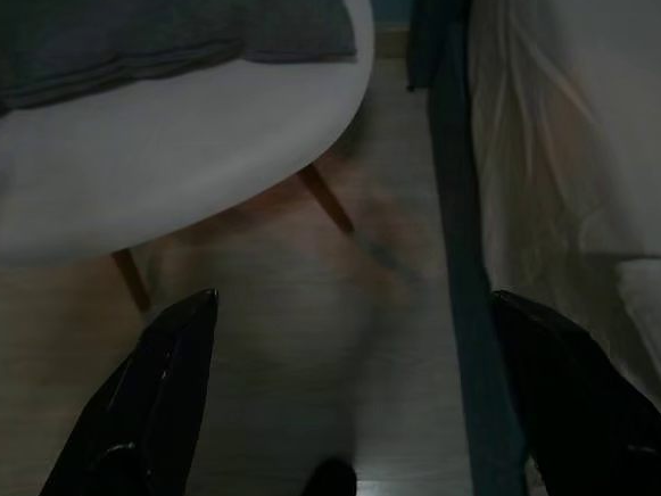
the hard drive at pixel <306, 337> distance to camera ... Hard drive not found.
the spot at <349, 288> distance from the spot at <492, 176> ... 35.9 cm.
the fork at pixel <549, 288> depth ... Can't see any fork.
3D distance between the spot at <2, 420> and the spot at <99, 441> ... 94.1 cm.
